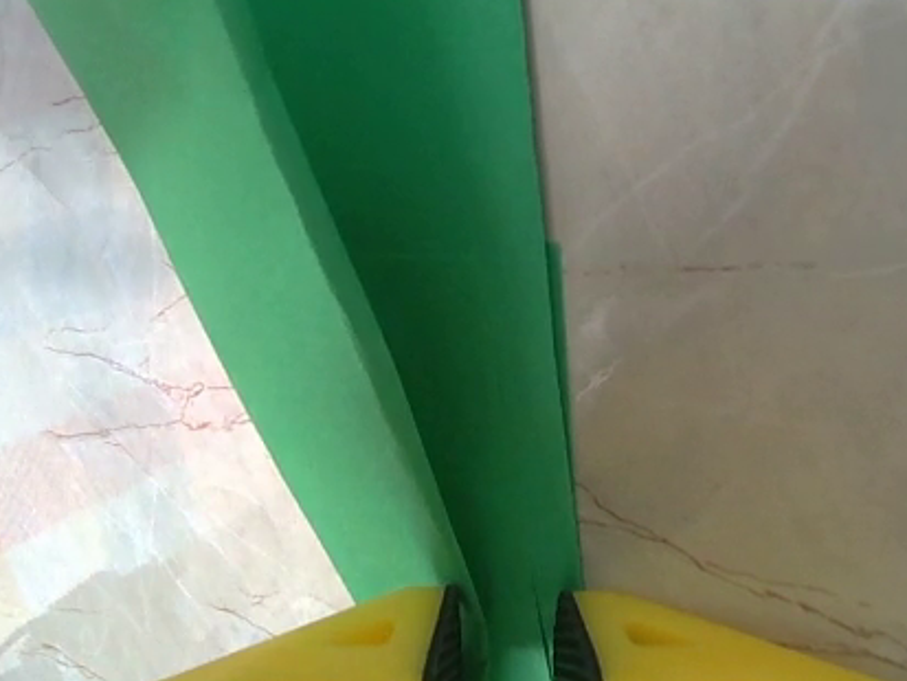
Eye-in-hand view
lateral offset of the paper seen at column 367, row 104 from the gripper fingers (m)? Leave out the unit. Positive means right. -0.015
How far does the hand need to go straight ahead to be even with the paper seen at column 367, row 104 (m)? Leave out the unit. 0.019
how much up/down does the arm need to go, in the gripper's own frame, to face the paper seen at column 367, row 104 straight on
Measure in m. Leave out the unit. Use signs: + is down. -0.052
